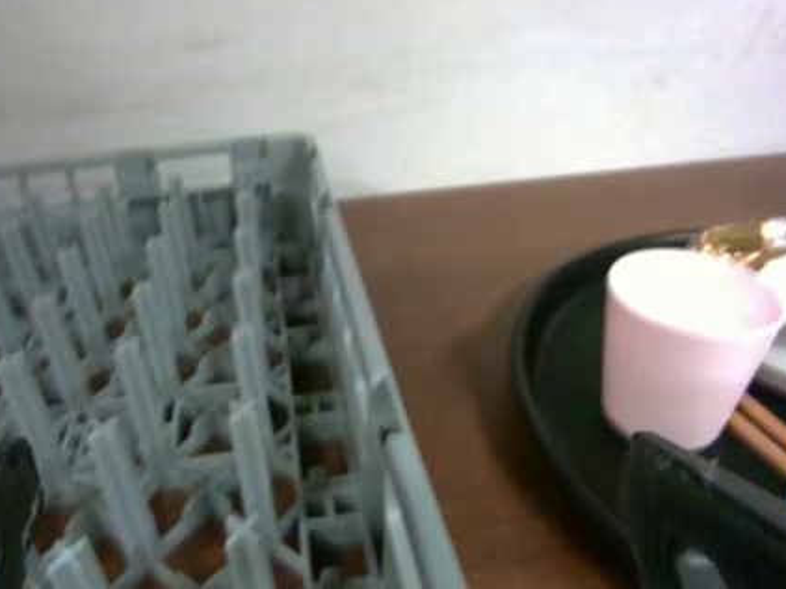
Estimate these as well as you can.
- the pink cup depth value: 27 cm
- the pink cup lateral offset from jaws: 17 cm to the right
